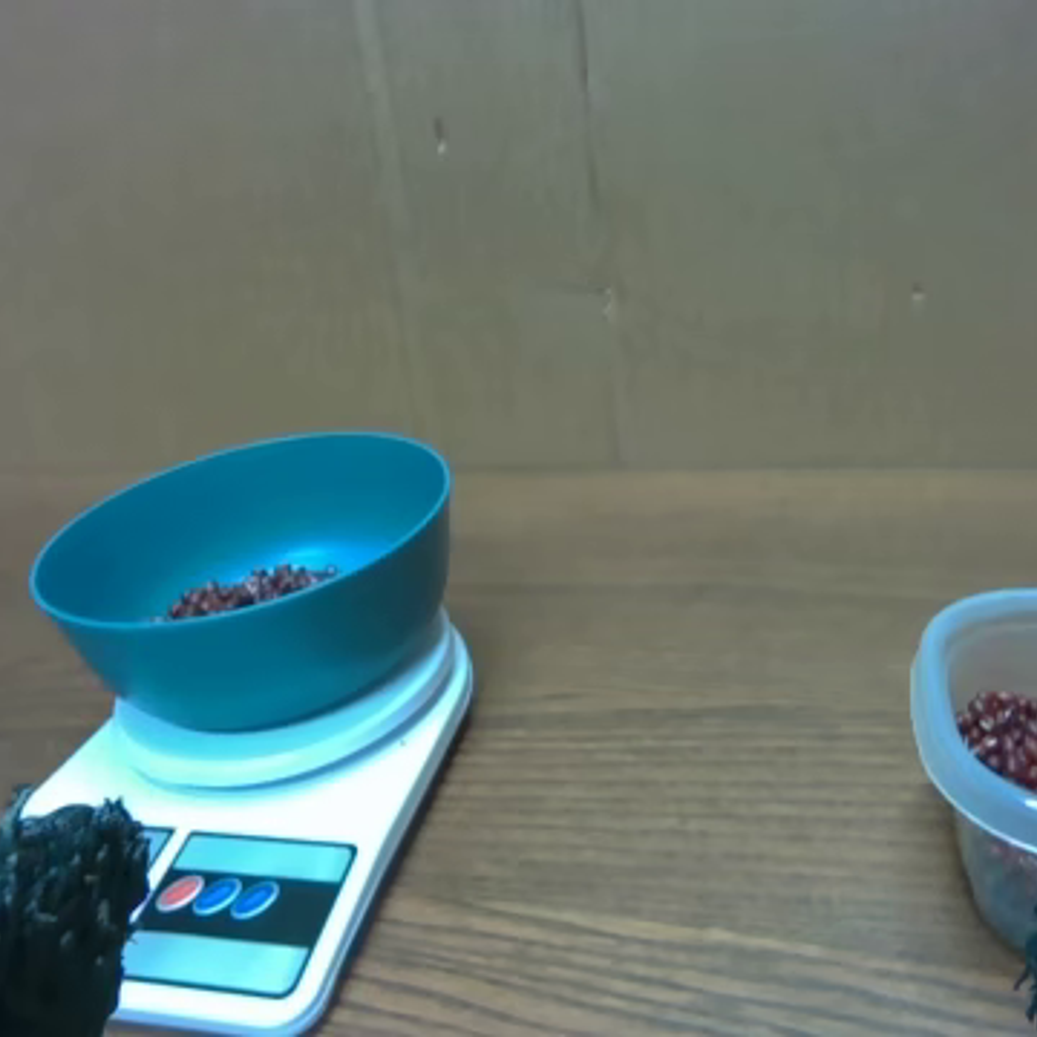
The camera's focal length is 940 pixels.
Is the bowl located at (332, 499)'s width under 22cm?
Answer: Yes.
